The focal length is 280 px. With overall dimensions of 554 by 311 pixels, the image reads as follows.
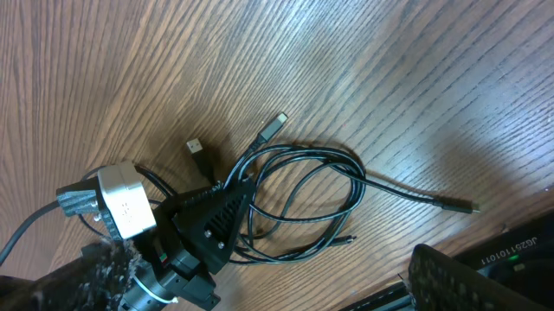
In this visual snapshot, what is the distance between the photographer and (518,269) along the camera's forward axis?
216mm

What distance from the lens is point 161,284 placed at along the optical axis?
210 mm

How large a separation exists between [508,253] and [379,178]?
11.5 centimetres

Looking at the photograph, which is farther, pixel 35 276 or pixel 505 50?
pixel 35 276

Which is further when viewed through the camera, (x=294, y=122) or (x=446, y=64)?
(x=294, y=122)

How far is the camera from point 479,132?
0.213m

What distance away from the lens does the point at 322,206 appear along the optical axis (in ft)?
0.943

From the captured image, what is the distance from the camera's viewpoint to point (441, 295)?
7.9 centimetres

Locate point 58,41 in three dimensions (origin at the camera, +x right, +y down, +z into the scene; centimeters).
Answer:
(-22.1, -11.5, 28.5)

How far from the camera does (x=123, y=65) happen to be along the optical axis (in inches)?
10.86

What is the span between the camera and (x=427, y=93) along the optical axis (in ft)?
0.693

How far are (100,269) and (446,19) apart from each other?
0.759 ft

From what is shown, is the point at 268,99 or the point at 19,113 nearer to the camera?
the point at 268,99

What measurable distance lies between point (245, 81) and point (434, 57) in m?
0.149

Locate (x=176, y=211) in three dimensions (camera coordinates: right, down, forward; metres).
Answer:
(-0.085, 0.050, 0.242)

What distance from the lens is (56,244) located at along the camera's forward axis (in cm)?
48.6

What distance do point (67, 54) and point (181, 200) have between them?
20.2cm

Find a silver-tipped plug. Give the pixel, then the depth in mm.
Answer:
(275,124), 258 mm
